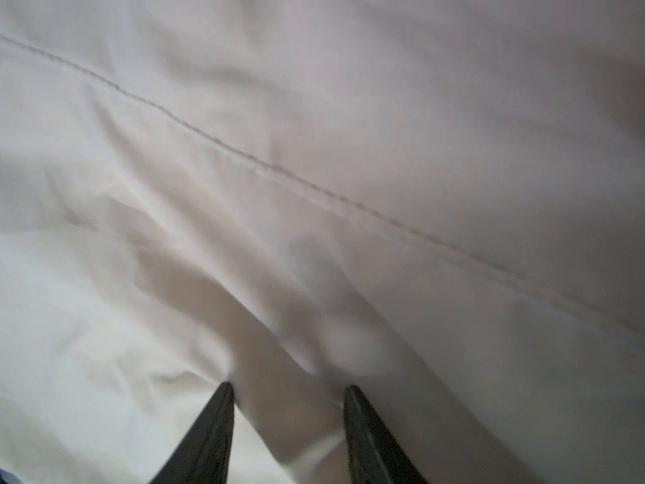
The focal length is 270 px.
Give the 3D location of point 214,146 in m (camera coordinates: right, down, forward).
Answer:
(-0.034, -0.028, 0.081)

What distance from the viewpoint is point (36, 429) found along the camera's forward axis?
0.168 meters

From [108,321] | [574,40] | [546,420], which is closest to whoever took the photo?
[574,40]

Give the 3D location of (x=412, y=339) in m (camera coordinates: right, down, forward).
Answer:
(0.027, 0.028, 0.087)

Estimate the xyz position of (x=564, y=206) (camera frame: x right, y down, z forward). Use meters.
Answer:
(0.054, -0.007, 0.068)

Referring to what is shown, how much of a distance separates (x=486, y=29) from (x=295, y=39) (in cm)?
4.2

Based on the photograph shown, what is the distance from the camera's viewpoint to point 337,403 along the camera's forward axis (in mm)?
99

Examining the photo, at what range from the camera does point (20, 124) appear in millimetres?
96

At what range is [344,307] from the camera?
3.51 inches

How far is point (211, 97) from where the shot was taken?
0.254 feet

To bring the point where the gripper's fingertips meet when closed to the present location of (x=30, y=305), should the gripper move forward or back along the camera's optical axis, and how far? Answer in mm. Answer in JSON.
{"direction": "forward", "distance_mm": 32}

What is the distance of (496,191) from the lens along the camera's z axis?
0.071m

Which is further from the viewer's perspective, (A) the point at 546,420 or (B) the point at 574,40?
(A) the point at 546,420

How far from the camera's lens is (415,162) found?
0.237ft

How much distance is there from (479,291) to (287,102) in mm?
71

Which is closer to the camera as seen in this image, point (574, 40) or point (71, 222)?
point (574, 40)

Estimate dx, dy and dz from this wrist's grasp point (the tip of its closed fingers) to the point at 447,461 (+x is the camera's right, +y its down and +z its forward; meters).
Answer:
(0.053, 0.015, 0.000)

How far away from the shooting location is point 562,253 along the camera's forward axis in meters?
0.071

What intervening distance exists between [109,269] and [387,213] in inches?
4.37

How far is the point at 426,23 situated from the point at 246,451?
14.7 centimetres

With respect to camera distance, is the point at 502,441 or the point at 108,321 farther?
the point at 108,321

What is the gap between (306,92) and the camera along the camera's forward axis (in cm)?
7.2

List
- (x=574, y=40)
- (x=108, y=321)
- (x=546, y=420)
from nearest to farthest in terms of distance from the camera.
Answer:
(x=574, y=40)
(x=546, y=420)
(x=108, y=321)

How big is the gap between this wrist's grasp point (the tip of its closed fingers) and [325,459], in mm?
30

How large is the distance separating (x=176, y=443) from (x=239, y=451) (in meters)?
0.041

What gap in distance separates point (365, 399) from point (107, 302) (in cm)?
11.0

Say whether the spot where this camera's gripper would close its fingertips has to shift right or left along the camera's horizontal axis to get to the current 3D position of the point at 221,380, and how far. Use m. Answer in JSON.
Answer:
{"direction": "left", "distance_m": 0.030}
